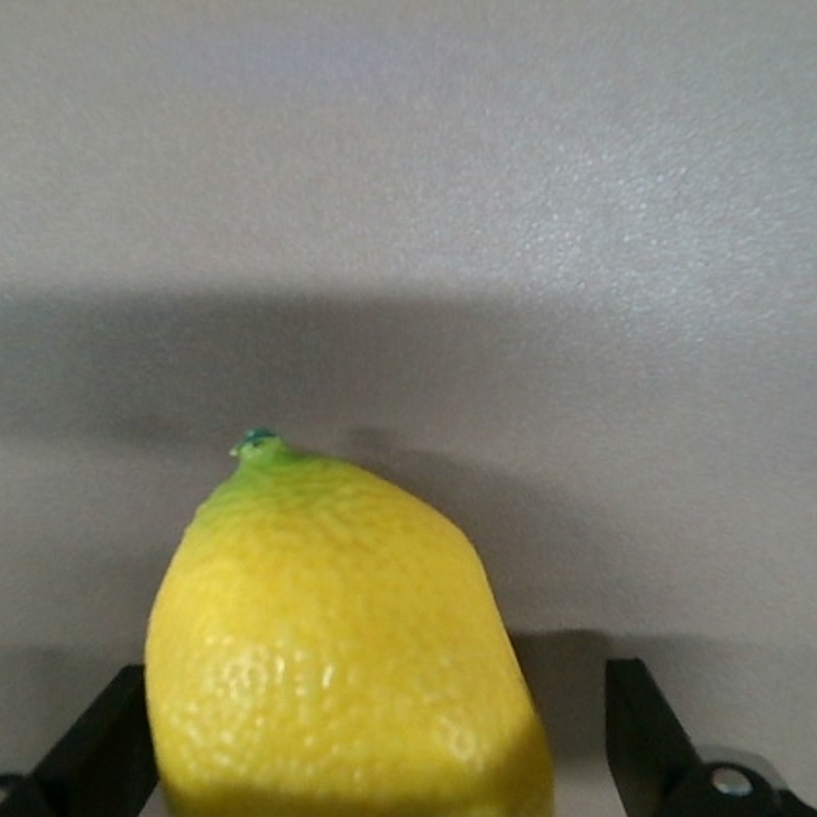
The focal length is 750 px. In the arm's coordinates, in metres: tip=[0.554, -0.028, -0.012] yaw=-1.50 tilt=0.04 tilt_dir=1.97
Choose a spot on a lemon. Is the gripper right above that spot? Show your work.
Lemon: pixel (343, 715)
Spot straight below the gripper: (386, 672)
Offset right in the picture ~ 0.000 m
Offset up in the picture ~ 0.022 m (measured in the arm's xy plane; from this camera angle, the point appears below the landing spot)
Picture right, in the arm's axes = (cos(yaw), sin(yaw)) = (cos(-1.50), sin(-1.50)) = (0.071, -0.997)
Picture up, in the arm's axes = (-sin(yaw), cos(yaw)) = (0.997, 0.071)
Move = offset right * picture right + offset up * picture up = 0.000 * (0.071, -0.997) + 0.022 * (0.997, 0.071) = (0.022, 0.002) m
Goal = tip + move = (0.554, -0.028) + (0.022, 0.002) = (0.576, -0.026) m
Length of the move = sqrt(0.022**2 + 0.002**2) = 0.022 m
Lined up (within 0.02 m)? 0.022 >= 0.02, so no
